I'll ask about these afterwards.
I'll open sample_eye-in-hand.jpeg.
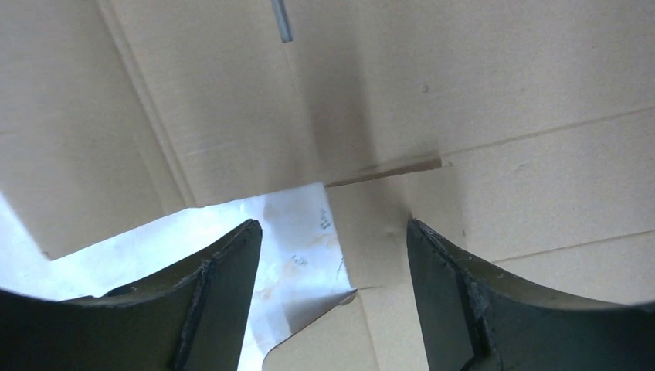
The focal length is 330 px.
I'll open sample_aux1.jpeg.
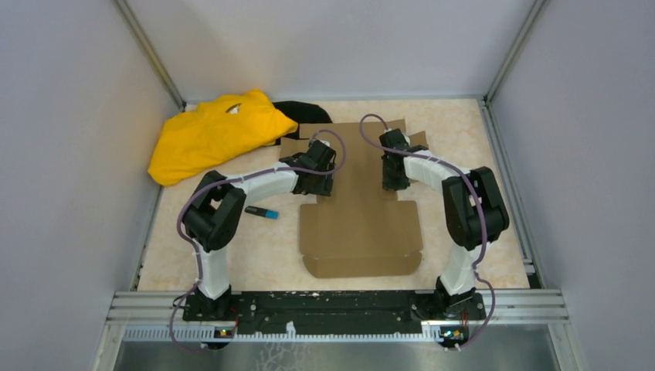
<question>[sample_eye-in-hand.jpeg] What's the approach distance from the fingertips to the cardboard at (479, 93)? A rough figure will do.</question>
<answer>4 centimeters.</answer>
